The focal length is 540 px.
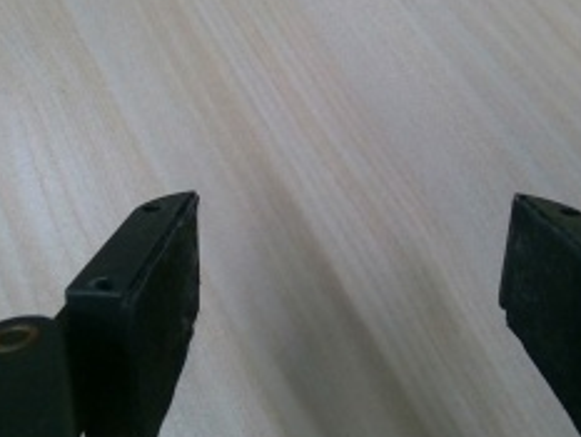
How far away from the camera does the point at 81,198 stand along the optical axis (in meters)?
0.143

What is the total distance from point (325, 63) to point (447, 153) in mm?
41

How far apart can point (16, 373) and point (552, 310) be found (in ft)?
0.245

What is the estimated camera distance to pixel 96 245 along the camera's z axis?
141 millimetres

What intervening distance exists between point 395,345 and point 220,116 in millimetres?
74

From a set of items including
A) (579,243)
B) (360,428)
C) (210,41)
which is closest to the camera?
(579,243)

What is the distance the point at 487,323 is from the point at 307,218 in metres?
0.050

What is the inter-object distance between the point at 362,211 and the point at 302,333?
34 millimetres

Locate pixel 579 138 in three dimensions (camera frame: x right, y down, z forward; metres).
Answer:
(0.075, -0.021, 0.138)

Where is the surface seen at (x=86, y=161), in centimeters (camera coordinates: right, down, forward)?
(-5.5, -1.6, 14.5)

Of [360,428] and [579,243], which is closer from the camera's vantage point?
[579,243]

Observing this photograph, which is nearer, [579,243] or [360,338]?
[579,243]

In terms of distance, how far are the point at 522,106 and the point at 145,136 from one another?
0.100m

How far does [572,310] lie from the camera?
0.079 metres

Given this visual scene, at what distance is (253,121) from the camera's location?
144 mm

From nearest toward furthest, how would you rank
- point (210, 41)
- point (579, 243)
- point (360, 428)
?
1. point (579, 243)
2. point (360, 428)
3. point (210, 41)

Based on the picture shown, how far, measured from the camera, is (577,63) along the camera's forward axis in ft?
0.464

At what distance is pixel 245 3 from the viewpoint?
0.151m

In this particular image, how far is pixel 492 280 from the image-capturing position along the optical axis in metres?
0.133

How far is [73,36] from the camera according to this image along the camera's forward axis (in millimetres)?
153

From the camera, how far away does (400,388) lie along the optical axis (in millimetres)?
130

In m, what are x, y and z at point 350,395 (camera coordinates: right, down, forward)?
(0.014, 0.042, 0.130)
